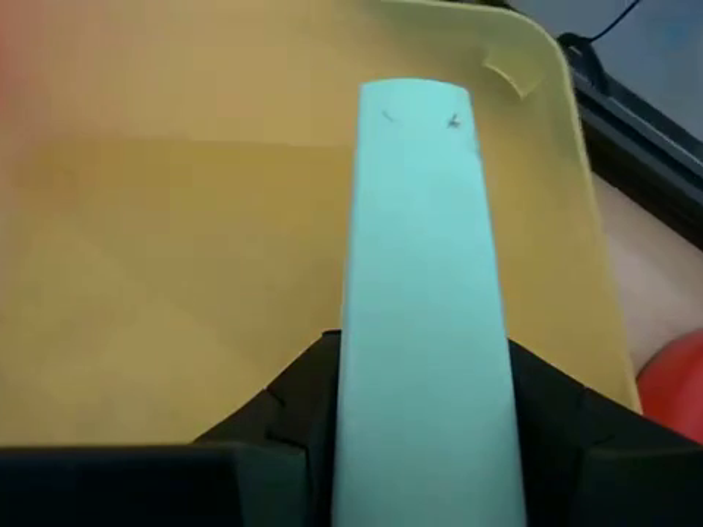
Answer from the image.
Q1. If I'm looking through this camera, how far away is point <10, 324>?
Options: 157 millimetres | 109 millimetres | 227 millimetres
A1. 157 millimetres

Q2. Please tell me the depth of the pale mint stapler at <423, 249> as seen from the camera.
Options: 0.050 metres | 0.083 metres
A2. 0.083 metres

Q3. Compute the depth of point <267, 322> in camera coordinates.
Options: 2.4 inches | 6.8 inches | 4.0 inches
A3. 6.8 inches

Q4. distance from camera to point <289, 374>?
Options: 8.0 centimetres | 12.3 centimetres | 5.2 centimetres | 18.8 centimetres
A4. 8.0 centimetres

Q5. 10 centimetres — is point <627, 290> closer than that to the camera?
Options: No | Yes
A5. No

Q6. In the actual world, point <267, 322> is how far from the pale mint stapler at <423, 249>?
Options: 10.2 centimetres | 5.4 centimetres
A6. 10.2 centimetres

